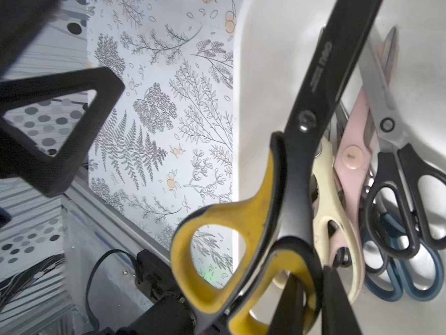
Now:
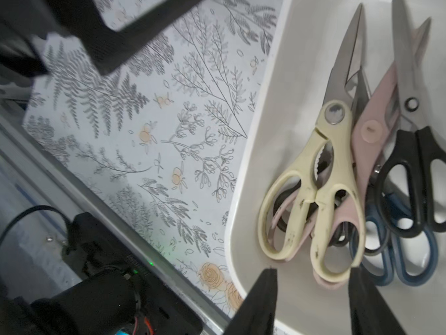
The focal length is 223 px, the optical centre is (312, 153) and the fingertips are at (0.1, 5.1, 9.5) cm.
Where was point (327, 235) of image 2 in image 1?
[325, 262]
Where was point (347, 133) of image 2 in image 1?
[328, 163]
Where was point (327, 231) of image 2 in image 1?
[324, 259]
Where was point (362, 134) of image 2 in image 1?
[344, 161]
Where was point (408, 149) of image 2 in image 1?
[390, 171]
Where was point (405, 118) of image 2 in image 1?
[383, 140]
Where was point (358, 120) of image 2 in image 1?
[338, 148]
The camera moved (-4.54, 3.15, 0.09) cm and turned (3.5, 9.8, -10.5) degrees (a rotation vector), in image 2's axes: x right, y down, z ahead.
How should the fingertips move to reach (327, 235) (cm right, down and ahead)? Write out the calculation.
Match in image 1: (325, 262)
Lens distortion: small
Without the rotation = (325, 262) rotated by (-3.5, -9.8, 10.5) degrees = (264, 278)
Shift in x = 264 - 327 = -63 px
Pixels from centre = 264 - 312 = -48 px
Depth = (focal length × move right - pixels from centre × move ahead) / shift = (223 × (-4.54) - (-48) × 0.09) / (-63) = (-1012.42 - (-4.32)) / (-63) = -1008.1 / (-63) = 16.0 cm
Right of the camera ≈ 1.1 cm
Down from the camera ≈ 5.5 cm
From the fingertips = (right, down, depth) - fingertips = (1.1, 5.5, 16.0) - (0.1, 5.1, 9.5) = (1.0, 0.4, 6.5) cm
Between the fingers? no
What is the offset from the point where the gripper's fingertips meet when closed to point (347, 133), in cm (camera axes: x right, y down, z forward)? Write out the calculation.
Match in image 1: (328, 163)
Lens distortion: small
Without the rotation = (328, 163) rotated by (-3.5, -9.8, 10.5) degrees = (287, 176)
Shift in x = 287 - 347 = -60 px
Pixels from centre = 287 - 312 = -25 px
Depth = (focal length × move right - pixels from centre × move ahead) / shift = (223 × (-4.54) - (-25) × 0.09) / (-60) = (-1012.42 - (-2.25)) / (-60) = -1010.17 / (-60) = 16.8 cm
Right of the camera = (x - centre x) × depth / focal length = (347 - 312) × 16.8 / 223 = 2.6 cm
Down from the camera = (y - centre y) × depth / focal length = (133 - 153) × 16.8 / 223 = -1.5 cm
From the fingertips = (right, down, depth) - fingertips = (2.6, -1.5, 16.8) - (0.1, 5.1, 9.5) = (2.5, -6.6, 7.3) cm
Between the fingers? no
